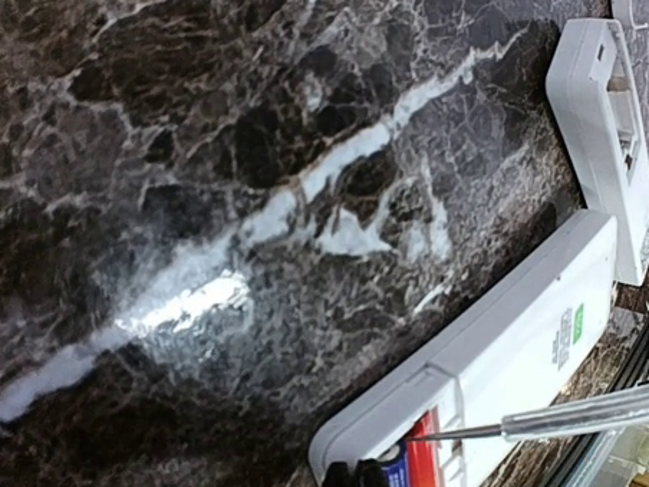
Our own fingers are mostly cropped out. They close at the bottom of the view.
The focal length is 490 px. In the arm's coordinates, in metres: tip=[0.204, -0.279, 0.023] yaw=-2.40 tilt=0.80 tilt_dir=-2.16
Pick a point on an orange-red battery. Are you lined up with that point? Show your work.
Orange-red battery: pixel (421, 453)
Going straight down, the gripper lands at: (316, 454)
Gap right in the image: about 0.020 m
Gap up in the image: about -0.005 m
Image right, in the arm's axes = (cos(yaw), sin(yaw)) = (cos(-2.40), sin(-2.40)) = (-0.737, -0.675)
Image up, in the arm's axes = (-sin(yaw), cos(yaw)) = (0.675, -0.737)
Move = gap right * image right + gap up * image up = 0.020 * (-0.737, -0.675) + (-0.005) * (0.675, -0.737) = (-0.018, -0.010) m
New position = tip + move = (0.204, -0.279) + (-0.018, -0.010) = (0.186, -0.289) m
Length of the move = sqrt((-0.018)^2 + (-0.010)^2) = 0.021 m
Lined up (within 0.02 m)? 0.021 >= 0.02, so no
